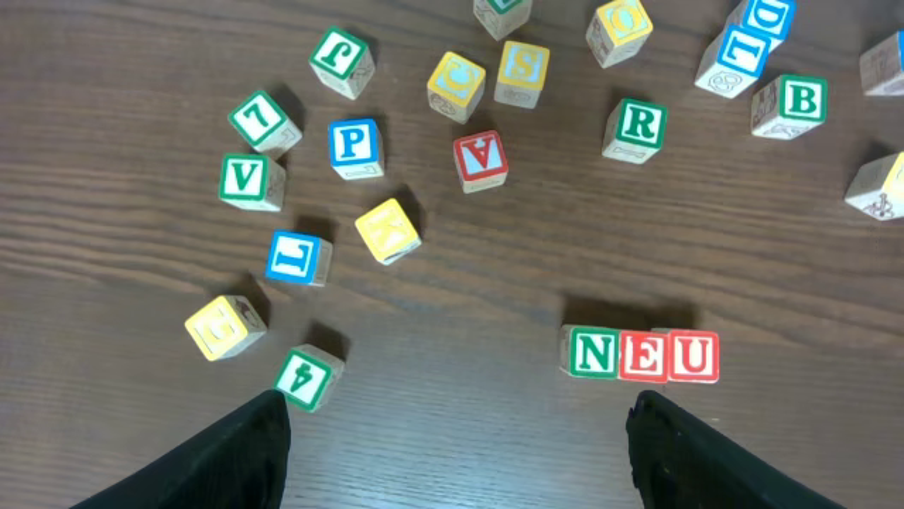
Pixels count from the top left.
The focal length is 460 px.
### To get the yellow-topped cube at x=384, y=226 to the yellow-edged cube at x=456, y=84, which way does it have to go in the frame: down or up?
up

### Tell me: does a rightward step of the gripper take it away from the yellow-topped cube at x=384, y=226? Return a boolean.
true

